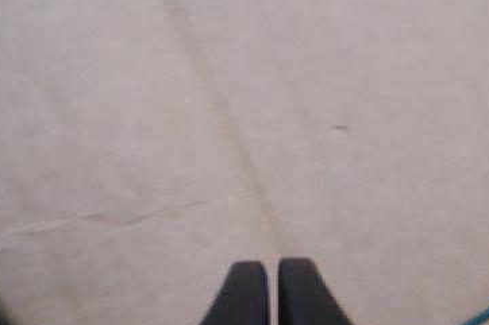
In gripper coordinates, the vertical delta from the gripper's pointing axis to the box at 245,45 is 1.6 centimetres up.
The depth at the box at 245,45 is 24.6 centimetres.
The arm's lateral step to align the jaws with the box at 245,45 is 0.8 centimetres to the left.
